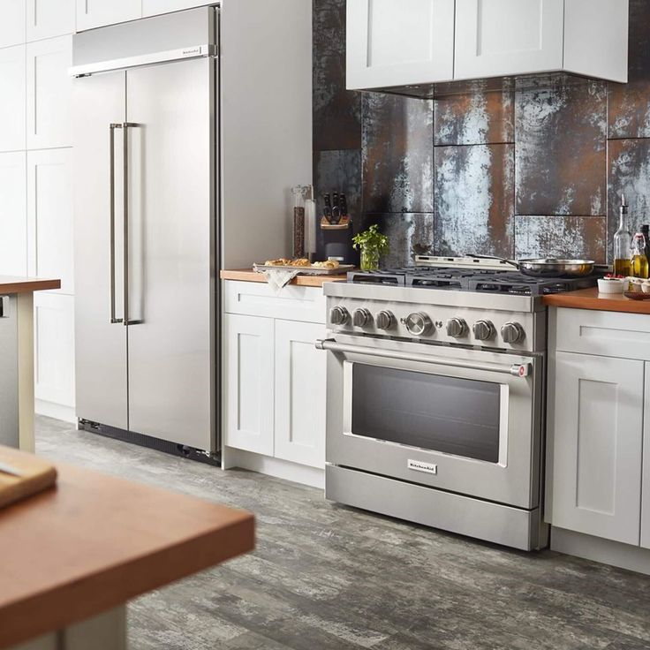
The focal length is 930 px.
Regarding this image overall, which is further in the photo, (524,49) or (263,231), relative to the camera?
(263,231)

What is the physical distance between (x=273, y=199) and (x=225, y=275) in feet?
1.67

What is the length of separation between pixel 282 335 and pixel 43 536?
292 centimetres

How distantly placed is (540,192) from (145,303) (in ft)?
6.24

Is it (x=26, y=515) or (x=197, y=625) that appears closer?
(x=26, y=515)

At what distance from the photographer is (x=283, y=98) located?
441 cm

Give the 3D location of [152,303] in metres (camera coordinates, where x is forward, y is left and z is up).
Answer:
(4.40, 0.82, 0.10)

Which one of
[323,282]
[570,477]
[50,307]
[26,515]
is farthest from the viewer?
[50,307]

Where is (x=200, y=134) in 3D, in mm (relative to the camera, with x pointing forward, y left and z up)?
(4117, 554, 844)

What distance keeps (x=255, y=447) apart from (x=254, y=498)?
34 centimetres

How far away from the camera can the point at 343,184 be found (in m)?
4.47

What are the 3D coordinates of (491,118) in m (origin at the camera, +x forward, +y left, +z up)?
(3.89, -0.70, 0.86)

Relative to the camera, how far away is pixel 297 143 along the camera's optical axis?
4512 mm

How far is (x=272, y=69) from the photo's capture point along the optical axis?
433 cm

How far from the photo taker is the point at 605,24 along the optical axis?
3.36 m

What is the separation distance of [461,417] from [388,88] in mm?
1424

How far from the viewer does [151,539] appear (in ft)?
3.44

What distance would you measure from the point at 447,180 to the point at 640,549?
70.2 inches

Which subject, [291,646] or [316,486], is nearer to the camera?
[291,646]

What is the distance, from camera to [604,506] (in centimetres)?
304

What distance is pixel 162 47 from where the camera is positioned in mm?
4227

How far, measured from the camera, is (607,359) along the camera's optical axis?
2.98 metres

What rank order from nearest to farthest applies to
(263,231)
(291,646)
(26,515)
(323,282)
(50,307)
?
(26,515), (291,646), (323,282), (263,231), (50,307)
